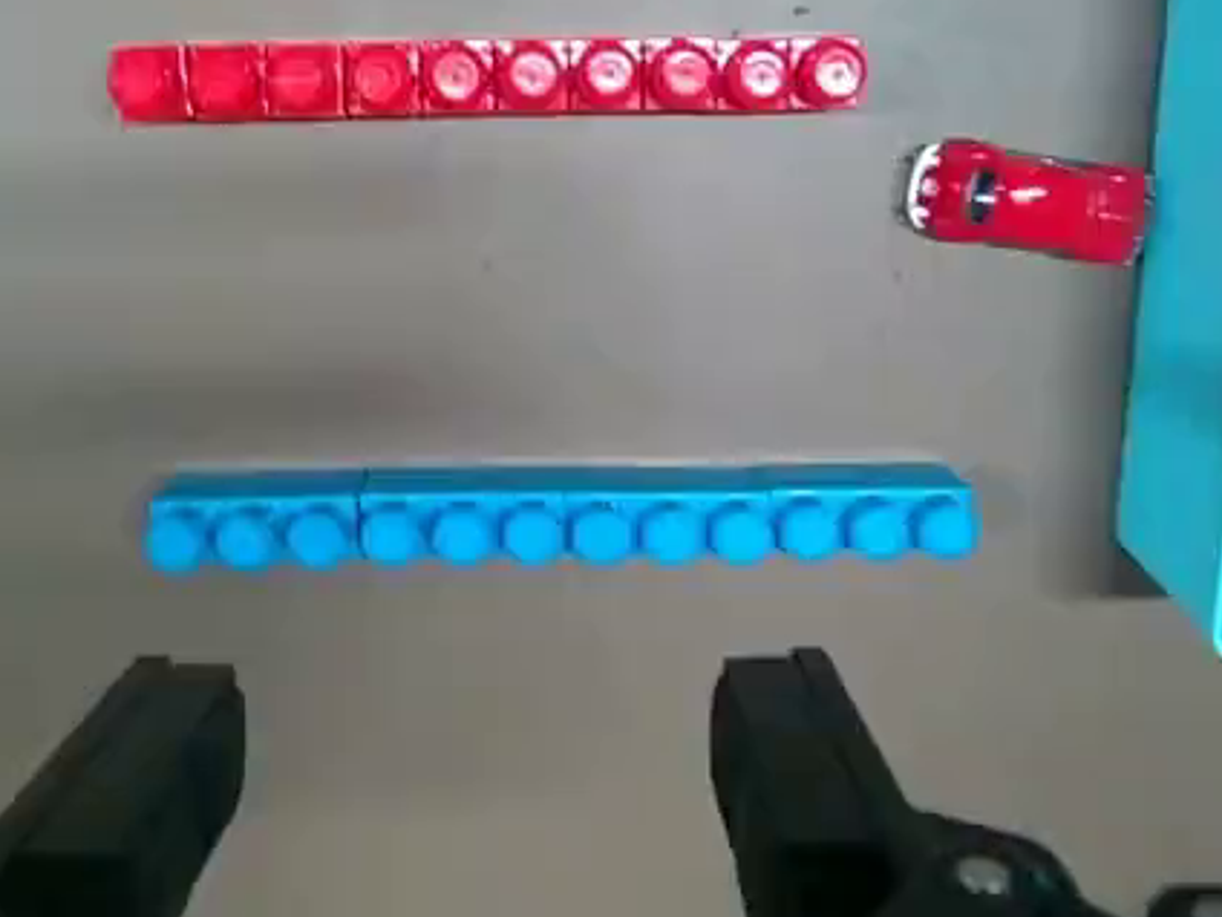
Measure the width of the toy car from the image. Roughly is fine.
0.04 metres.
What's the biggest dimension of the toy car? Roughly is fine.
0.11 metres.
